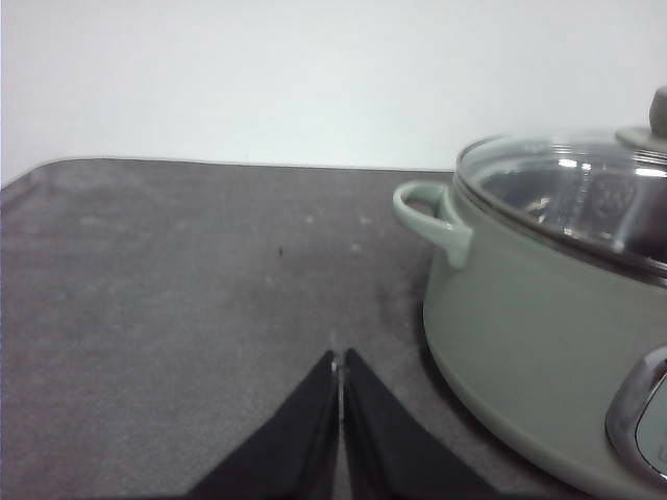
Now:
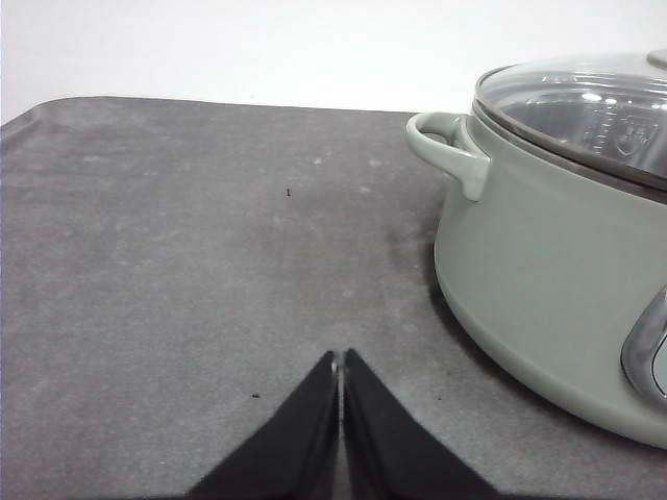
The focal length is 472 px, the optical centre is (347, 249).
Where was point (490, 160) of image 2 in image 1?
[472, 233]
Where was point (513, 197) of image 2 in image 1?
[494, 268]
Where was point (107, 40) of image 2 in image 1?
[107, 104]
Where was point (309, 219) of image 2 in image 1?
[300, 278]
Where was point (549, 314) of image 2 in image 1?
[534, 381]
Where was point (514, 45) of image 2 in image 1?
[495, 107]
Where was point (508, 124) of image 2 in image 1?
[487, 201]
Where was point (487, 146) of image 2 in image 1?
[468, 218]
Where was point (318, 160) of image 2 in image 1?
[310, 219]
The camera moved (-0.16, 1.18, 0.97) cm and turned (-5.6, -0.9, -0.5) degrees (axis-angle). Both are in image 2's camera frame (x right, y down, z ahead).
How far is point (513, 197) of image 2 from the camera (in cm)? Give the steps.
In image 1: (494, 268)
Lens distortion: small
Without the rotation = (494, 268) rotated by (5.6, 0.9, 0.5) degrees = (502, 223)
Disparity in y = 223 − 197 = 26 px
Pixels from centre = 223 − 249 = -26 px
Depth = (focal length × move down − pixels from centre × move ahead) / disparity = (472 × 1.18 − (-26) × 0.97) / 26 = (556.96 − (-25.22)) / 26 = 582.18 / 26 = 22.4 cm
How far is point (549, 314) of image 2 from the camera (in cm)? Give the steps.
In image 1: (534, 381)
Lens distortion: small
Without the rotation = (534, 381) rotated by (5.6, 0.9, 0.5) degrees = (537, 335)
Disparity in y = 335 − 314 = 21 px
Pixels from centre = 335 − 249 = 86 px
Depth = (focal length × move down − pixels from centre × move ahead) / disparity = (472 × 1.18 − 86 × 0.97) / 21 = (556.96 − 83.42) / 21 = 473.54 / 21 = 22.5 cm
